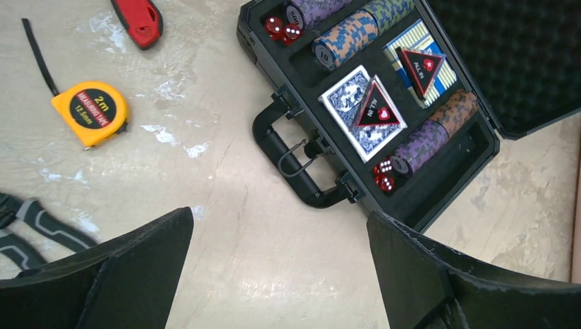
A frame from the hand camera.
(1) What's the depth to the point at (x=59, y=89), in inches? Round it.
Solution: 12
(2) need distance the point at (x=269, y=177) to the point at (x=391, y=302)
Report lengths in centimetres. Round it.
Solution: 26
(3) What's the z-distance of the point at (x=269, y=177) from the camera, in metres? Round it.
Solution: 0.36
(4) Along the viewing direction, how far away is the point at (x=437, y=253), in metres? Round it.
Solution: 0.09
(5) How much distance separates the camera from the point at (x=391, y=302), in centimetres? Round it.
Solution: 11
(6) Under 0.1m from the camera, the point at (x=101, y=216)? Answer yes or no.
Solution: no
